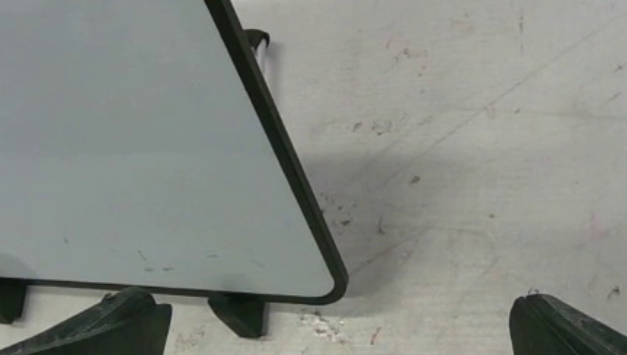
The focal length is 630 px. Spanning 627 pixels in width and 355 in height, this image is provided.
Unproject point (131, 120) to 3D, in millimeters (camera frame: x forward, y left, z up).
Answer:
(233, 65, 20)

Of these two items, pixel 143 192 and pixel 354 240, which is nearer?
pixel 143 192

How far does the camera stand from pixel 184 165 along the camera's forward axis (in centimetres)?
24.3

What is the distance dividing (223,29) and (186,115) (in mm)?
42

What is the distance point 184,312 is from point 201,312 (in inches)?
0.42

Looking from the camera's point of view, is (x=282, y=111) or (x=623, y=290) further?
(x=282, y=111)

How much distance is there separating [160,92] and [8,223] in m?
0.147

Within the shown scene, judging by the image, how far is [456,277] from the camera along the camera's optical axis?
0.948ft

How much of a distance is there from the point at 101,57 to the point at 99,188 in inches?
2.89

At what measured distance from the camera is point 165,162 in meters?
0.245

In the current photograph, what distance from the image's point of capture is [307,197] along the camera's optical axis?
9.30 inches

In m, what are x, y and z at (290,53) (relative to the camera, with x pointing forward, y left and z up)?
(0.372, 0.013, 0.071)

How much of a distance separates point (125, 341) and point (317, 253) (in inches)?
5.59

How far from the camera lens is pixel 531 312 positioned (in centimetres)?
12.6

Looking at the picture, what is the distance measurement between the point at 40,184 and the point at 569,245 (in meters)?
0.235

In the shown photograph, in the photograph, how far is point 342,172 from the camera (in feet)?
1.086

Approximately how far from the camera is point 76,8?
20.2cm

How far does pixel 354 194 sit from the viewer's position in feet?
1.063

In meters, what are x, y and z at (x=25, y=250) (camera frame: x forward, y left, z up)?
(0.330, 0.148, -0.038)

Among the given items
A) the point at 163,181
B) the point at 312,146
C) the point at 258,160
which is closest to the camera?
the point at 258,160

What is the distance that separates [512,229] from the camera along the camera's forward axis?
287 mm

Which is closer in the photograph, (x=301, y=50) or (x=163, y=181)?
(x=163, y=181)

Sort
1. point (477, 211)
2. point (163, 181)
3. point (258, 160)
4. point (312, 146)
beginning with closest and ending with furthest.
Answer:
point (258, 160) < point (163, 181) < point (477, 211) < point (312, 146)
